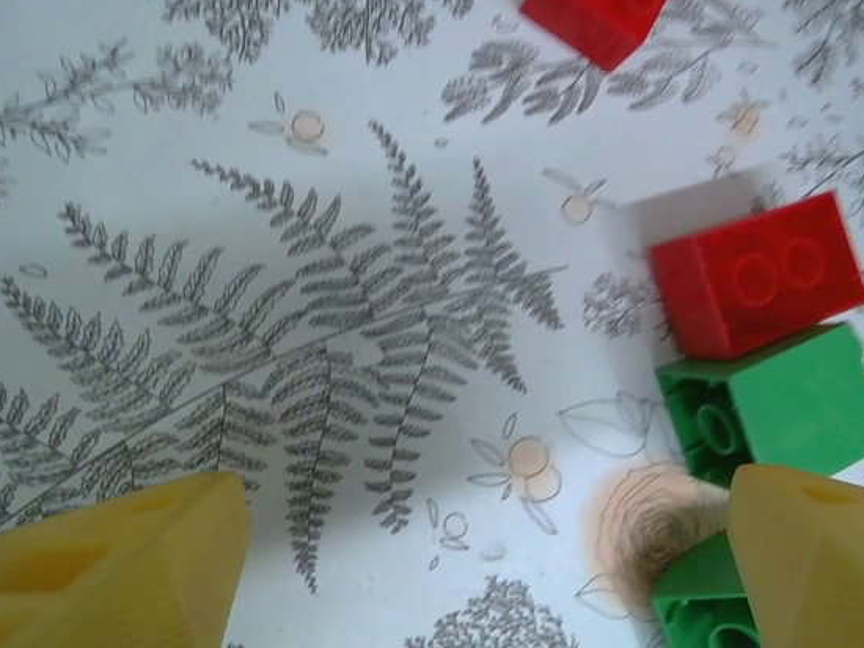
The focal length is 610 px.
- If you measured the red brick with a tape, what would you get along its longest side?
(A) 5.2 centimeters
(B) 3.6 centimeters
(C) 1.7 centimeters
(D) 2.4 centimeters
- A
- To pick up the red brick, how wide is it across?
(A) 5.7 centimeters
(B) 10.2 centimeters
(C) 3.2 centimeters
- C
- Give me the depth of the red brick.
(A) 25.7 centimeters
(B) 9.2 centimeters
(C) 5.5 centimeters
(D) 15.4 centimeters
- D
